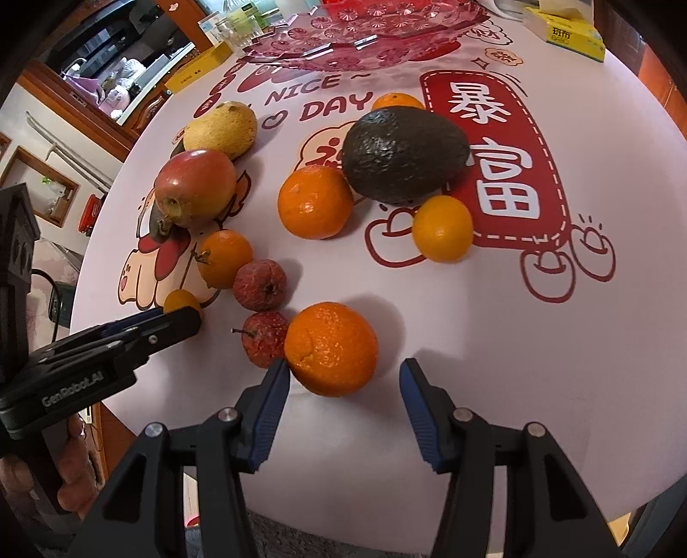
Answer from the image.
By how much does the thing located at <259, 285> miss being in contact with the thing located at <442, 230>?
2.9 in
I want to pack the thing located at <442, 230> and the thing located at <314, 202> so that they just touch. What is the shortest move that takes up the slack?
1.4 in
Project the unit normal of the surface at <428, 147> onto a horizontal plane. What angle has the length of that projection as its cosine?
50°
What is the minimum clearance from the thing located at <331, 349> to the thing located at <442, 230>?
1.7 in
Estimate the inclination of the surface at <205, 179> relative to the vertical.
25°
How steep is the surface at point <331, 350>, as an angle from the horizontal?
6°
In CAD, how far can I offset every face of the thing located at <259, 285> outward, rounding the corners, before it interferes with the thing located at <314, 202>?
0.7 in
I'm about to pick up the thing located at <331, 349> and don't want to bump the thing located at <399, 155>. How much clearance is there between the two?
2.3 in
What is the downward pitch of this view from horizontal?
65°
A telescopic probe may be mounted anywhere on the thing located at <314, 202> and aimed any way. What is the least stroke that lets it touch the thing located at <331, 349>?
1.7 in
